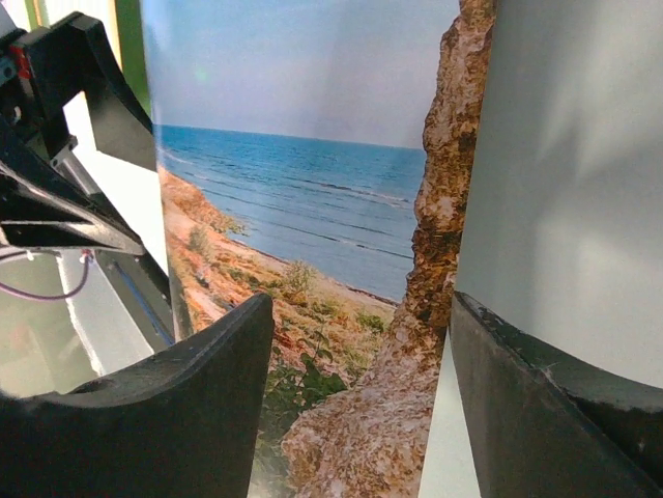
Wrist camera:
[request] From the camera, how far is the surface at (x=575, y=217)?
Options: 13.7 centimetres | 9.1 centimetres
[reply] 13.7 centimetres
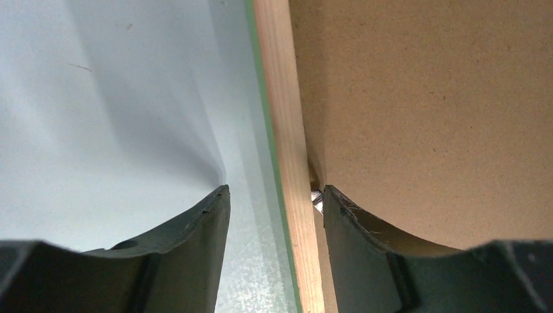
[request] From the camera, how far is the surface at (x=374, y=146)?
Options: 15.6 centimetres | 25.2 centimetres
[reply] 15.6 centimetres
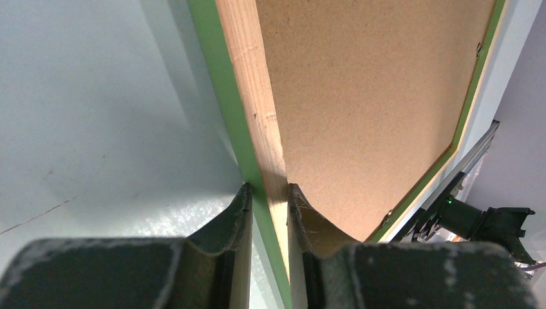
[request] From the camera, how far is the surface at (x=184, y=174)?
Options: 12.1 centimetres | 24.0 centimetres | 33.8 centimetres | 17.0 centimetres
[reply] 12.1 centimetres
